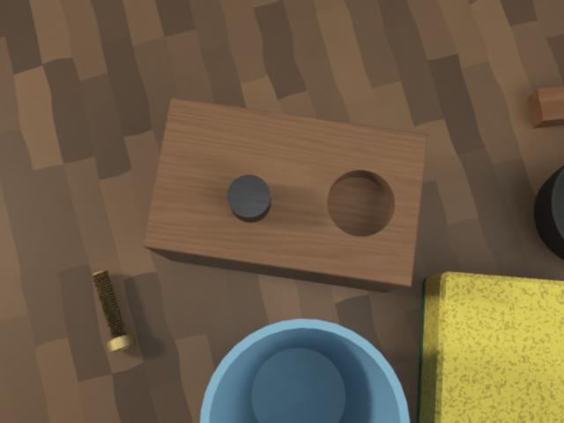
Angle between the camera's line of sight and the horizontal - 80°
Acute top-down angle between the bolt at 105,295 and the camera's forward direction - 20°
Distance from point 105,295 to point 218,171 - 9 cm
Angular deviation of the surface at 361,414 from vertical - 8°
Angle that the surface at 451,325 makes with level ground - 0°
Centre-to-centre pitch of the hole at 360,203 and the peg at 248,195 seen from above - 4 cm
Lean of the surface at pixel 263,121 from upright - 90°
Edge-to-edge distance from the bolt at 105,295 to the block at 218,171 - 3 cm
